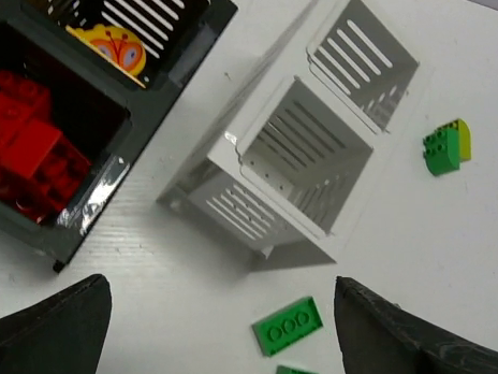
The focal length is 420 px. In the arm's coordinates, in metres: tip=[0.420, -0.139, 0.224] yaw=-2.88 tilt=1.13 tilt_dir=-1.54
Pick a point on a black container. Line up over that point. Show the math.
Black container: at (9, 27)
Going straight down, the gripper lands at: (114, 302)
Gap right in the image ≈ -0.083 m
Gap up in the image ≈ 0.128 m
Image right, in the arm's axes = (cos(yaw), sin(yaw)) = (cos(-2.88), sin(-2.88)) = (-0.966, -0.259)
Image up, in the arm's axes = (-sin(yaw), cos(yaw)) = (0.259, -0.966)
Move = gap right × image right + gap up × image up = -0.083 × (-0.966, -0.259) + 0.128 × (0.259, -0.966) = (0.113, -0.102) m
New position = tip + move = (0.420, -0.139) + (0.113, -0.102) = (0.533, -0.241) m
Length of the move = √(0.113² + (-0.102)²) = 0.152 m
Lined up before moving (within 0.02 m)? 0.152 ≥ 0.02, so no
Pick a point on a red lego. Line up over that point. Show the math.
Red lego: at (3, 140)
Going straight down, the gripper lands at: (114, 302)
Gap right in the image ≈ -0.081 m
Gap up in the image ≈ 0.080 m
Image right, in the arm's axes = (cos(yaw), sin(yaw)) = (cos(-2.88), sin(-2.88)) = (-0.966, -0.259)
Image up, in the arm's axes = (-sin(yaw), cos(yaw)) = (0.259, -0.966)
Move = gap right × image right + gap up × image up = -0.081 × (-0.966, -0.259) + 0.080 × (0.259, -0.966) = (0.099, -0.056) m
New position = tip + move = (0.420, -0.139) + (0.099, -0.056) = (0.519, -0.195) m
Length of the move = √(0.099² + (-0.056)²) = 0.114 m
Lined up before moving (within 0.02 m)? 0.114 ≥ 0.02, so no
